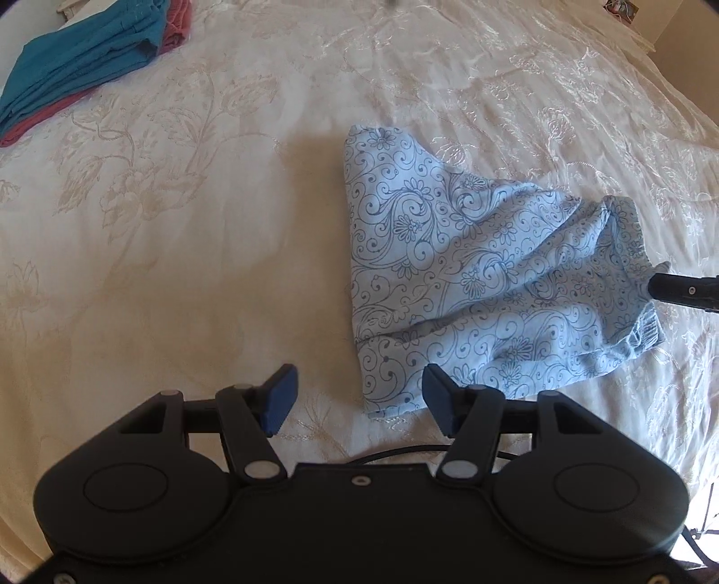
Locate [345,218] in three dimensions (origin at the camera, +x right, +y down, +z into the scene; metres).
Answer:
(-0.012, -0.053, 0.229)

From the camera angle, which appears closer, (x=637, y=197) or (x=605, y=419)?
(x=605, y=419)

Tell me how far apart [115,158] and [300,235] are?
0.20 meters

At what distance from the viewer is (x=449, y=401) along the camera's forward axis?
10.5 centimetres

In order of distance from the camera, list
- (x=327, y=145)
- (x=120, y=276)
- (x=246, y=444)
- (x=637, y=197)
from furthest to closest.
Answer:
1. (x=637, y=197)
2. (x=327, y=145)
3. (x=120, y=276)
4. (x=246, y=444)

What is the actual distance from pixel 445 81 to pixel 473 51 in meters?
0.11

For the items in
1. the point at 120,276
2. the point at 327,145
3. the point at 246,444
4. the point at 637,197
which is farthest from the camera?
the point at 637,197

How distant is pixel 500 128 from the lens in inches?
11.25

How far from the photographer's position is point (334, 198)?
0.766ft

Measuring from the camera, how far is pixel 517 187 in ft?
0.74

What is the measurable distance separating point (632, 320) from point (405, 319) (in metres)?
0.18

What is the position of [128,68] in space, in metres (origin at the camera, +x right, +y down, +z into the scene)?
(-0.289, -0.279, 0.265)

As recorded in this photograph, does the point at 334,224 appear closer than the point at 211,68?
Yes

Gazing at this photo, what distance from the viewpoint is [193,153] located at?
0.755ft

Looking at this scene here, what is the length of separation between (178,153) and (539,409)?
0.29 metres

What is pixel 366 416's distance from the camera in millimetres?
188

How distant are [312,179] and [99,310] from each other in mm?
186

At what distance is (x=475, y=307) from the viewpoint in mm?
199

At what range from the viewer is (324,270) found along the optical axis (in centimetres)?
21.5

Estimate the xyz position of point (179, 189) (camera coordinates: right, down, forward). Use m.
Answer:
(-0.140, -0.080, 0.220)

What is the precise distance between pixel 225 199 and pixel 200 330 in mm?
96

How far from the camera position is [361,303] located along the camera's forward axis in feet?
0.66

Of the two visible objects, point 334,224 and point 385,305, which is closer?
point 385,305
